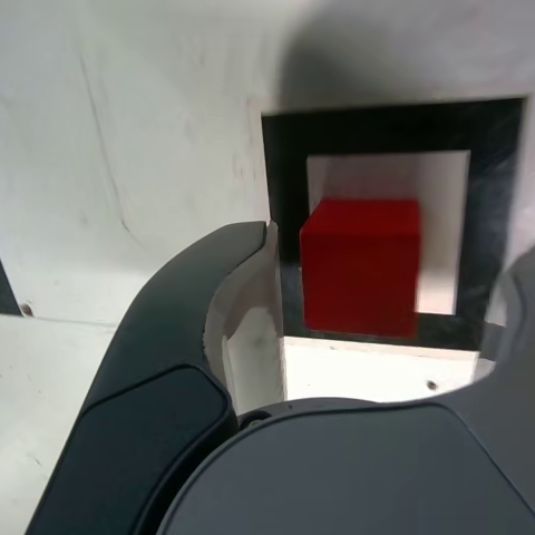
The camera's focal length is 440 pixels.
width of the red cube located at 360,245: 3.8cm
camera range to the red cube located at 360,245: 14.3cm
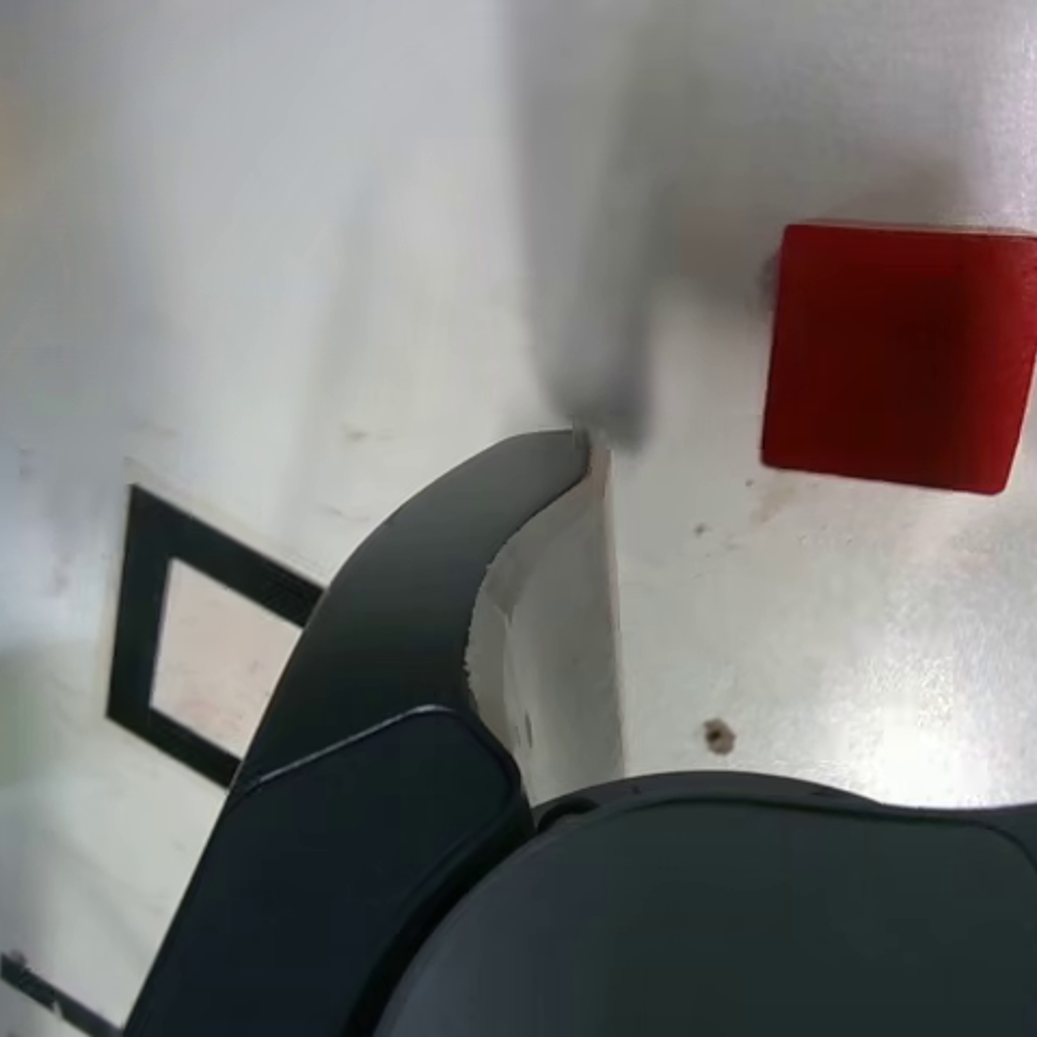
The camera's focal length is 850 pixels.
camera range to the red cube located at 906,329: 13.9cm
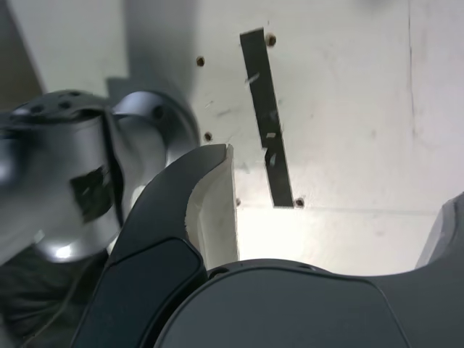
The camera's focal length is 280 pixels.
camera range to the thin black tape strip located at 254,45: 22.0cm
